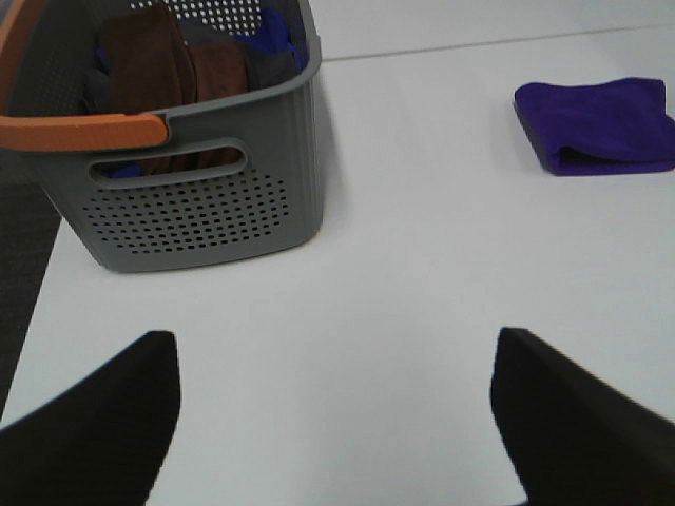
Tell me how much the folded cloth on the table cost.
The photo gives no indication of what the cloth cost, so I can't tell.
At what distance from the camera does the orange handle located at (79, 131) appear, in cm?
approx. 36.3 cm
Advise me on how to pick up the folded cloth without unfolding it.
Slide one finger under the folded stack and pinch all its layers together before lifting it gently.
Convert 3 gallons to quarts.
12 quarts
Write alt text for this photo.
A gray plastic basket of crumpled cloths sits on a white table, with a folded purple cloth off to the right.
